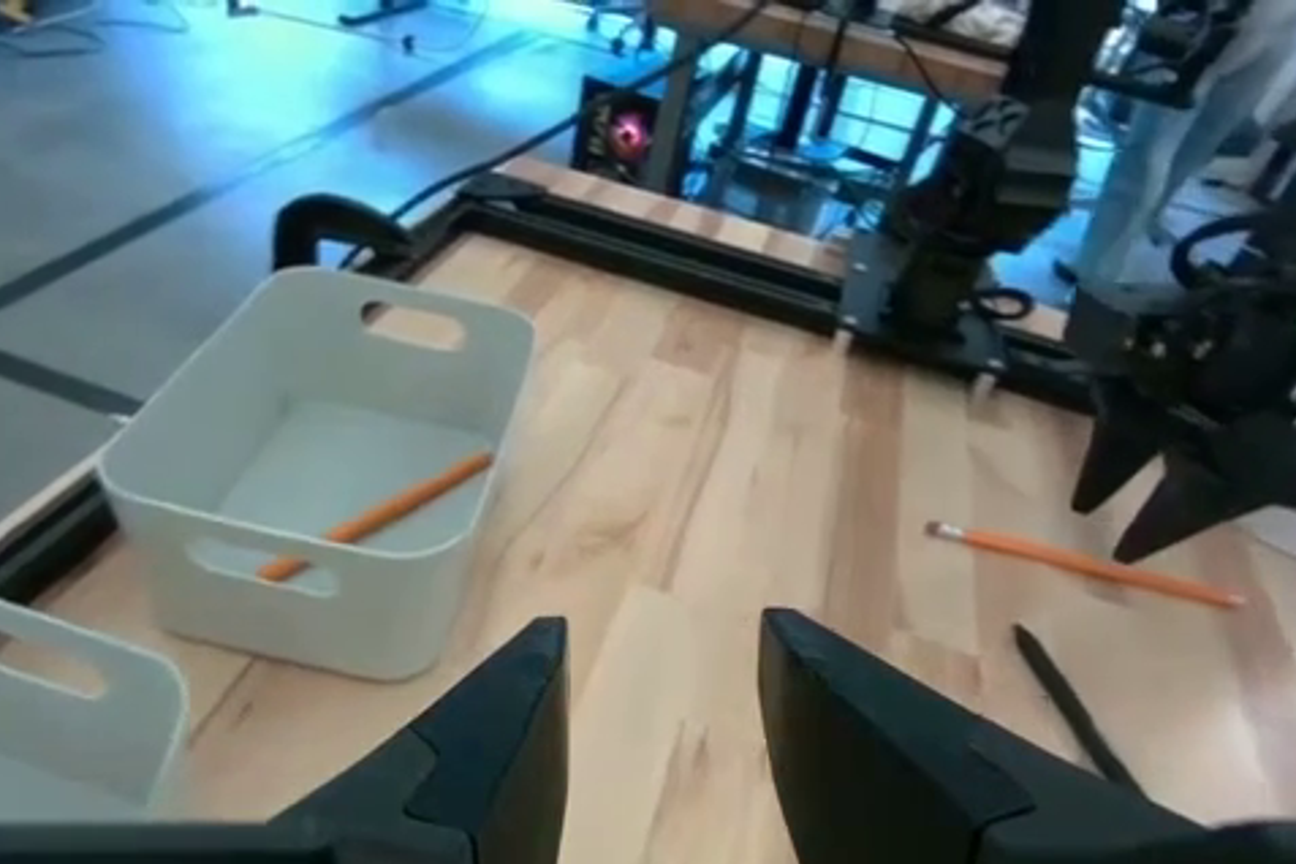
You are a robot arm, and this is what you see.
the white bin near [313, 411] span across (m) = 0.167
